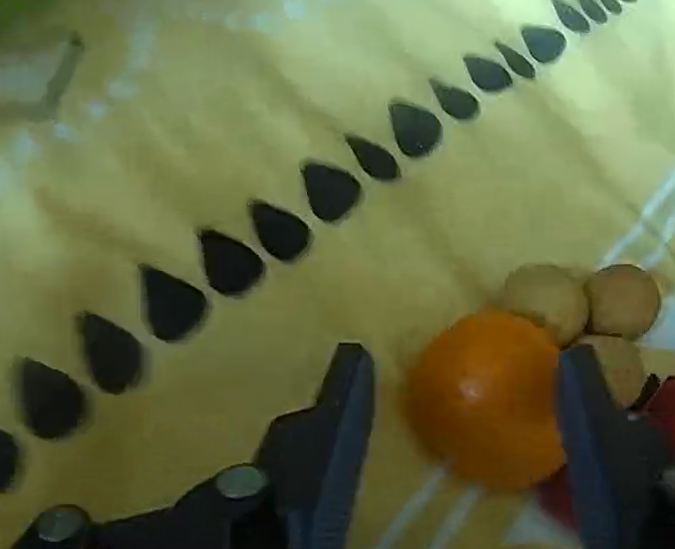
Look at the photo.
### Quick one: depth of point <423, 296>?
15.5 centimeters or so.

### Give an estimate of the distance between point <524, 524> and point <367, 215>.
Around 8.7 centimeters, point to point.

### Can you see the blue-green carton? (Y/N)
N

